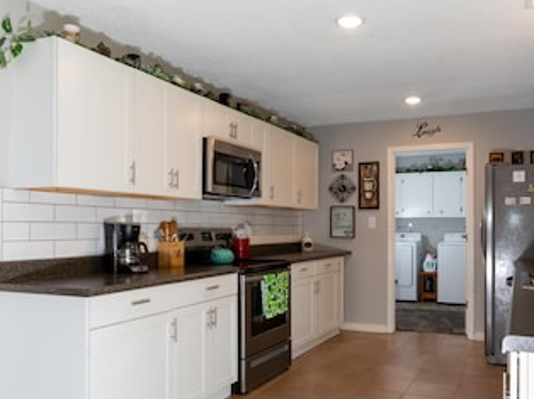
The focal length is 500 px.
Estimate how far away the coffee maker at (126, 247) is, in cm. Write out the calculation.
Opposite edges: (126, 221), (126, 273)
Real size ~ 32.0 cm
Apparent size = 273 - 221 = 52 px
Depth = focal length * real size / apparent size = 500 * 32.0 / 52 = 307.7 cm
